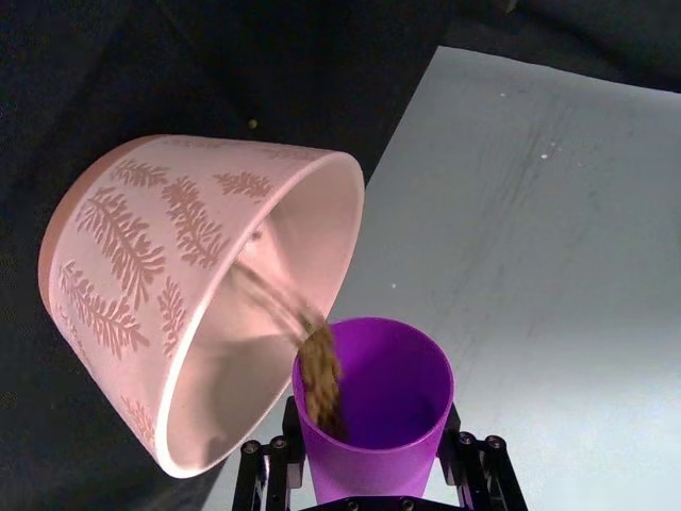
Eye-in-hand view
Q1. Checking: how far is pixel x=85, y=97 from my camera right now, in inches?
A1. 5.3 inches

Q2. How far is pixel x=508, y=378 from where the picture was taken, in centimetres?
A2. 67.1 centimetres

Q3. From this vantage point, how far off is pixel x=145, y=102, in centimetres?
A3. 15.6 centimetres

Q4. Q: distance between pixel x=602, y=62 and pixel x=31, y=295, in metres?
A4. 0.787 metres

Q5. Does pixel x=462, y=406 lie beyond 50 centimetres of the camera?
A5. yes

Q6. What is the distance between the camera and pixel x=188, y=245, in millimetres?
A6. 113 millimetres

